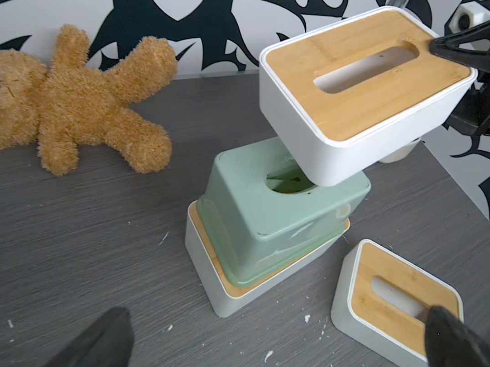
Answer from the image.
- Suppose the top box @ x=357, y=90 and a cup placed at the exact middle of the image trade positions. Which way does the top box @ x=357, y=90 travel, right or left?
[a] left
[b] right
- [a]
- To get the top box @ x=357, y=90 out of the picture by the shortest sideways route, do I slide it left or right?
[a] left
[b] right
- [b]
